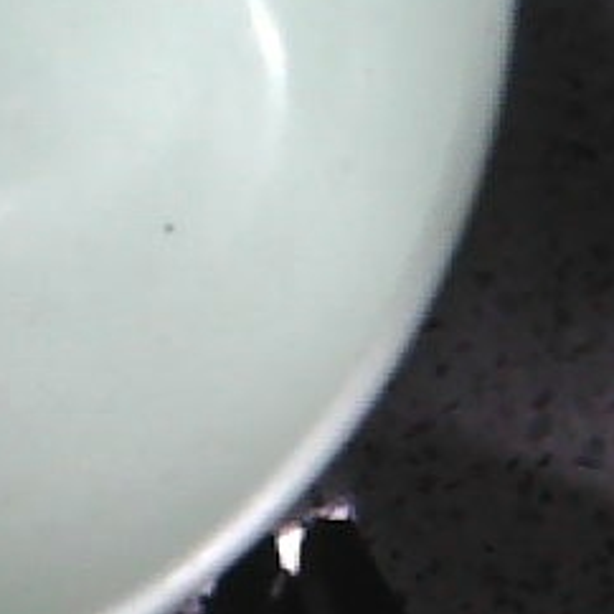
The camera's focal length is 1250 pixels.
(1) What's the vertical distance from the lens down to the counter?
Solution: 0.154 metres
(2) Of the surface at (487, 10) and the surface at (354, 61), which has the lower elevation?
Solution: The surface at (354, 61)
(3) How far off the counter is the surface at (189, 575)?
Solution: 0.055 metres
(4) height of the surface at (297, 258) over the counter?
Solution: 0.015 metres
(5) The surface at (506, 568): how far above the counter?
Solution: 0.000 metres
